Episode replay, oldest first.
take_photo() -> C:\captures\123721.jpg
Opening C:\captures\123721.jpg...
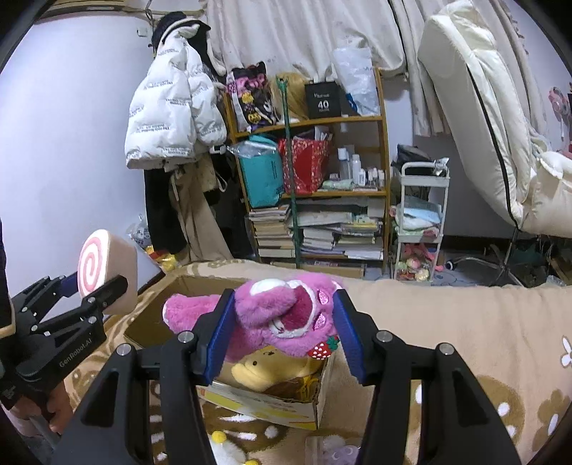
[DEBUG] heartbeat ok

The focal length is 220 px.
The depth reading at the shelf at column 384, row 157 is 31.2 in.
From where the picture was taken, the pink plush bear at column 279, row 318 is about 4.2 in away.
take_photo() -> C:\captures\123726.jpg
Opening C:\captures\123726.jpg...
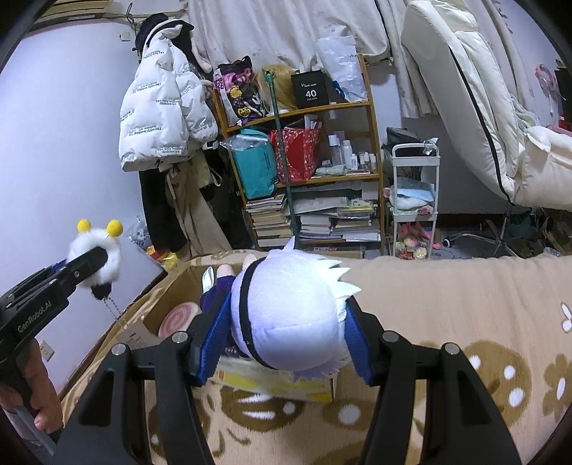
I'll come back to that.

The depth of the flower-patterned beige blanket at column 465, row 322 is 9.4 in.
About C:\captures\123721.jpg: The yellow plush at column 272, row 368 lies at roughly 9.0 in from the camera.
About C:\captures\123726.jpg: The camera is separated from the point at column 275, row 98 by 32.1 in.
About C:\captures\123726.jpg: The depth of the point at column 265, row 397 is 9.3 in.
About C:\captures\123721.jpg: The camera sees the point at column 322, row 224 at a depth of 41.6 in.
